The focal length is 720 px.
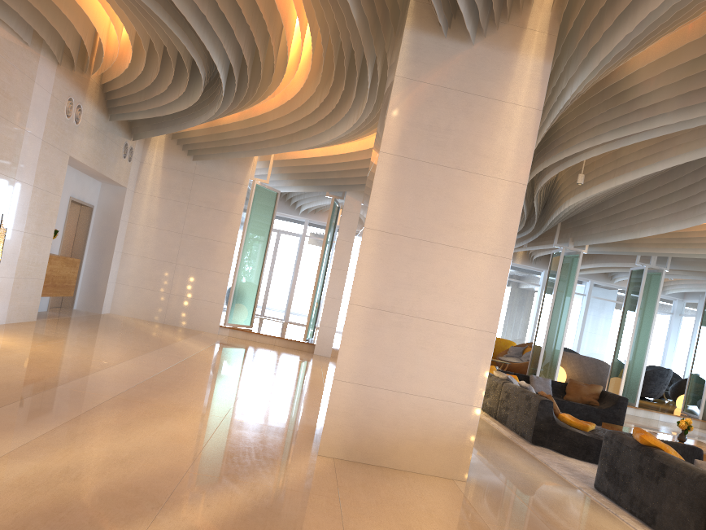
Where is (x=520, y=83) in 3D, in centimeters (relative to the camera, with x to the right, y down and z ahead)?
(138, -149, 597)

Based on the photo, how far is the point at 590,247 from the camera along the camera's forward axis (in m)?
16.5

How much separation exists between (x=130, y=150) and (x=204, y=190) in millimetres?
1711

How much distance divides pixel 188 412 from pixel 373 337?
193 centimetres

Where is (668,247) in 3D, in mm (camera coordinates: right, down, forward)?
(6331, -361, 14238)

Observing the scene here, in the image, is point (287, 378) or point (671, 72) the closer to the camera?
point (671, 72)

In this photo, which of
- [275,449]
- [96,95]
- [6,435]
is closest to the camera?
[6,435]

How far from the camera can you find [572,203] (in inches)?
454

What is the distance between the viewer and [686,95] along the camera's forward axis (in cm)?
648

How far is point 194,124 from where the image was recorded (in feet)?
38.5

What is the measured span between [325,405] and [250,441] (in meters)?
0.70

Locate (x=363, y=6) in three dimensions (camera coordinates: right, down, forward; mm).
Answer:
(92, -2061, 5908)

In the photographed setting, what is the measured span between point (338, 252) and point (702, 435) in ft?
27.7

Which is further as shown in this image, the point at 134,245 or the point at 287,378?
the point at 134,245

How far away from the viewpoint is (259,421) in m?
6.71

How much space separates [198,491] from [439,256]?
2712mm

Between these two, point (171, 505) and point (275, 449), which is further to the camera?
point (275, 449)

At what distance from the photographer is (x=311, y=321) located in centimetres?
1608

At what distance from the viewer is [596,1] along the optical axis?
5.37 m

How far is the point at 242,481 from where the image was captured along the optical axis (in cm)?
459

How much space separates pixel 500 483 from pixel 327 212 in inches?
673

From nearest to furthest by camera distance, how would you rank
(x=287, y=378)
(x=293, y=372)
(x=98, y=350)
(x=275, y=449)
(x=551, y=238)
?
(x=275, y=449) < (x=98, y=350) < (x=287, y=378) < (x=293, y=372) < (x=551, y=238)

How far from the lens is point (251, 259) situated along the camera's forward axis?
52.7 ft
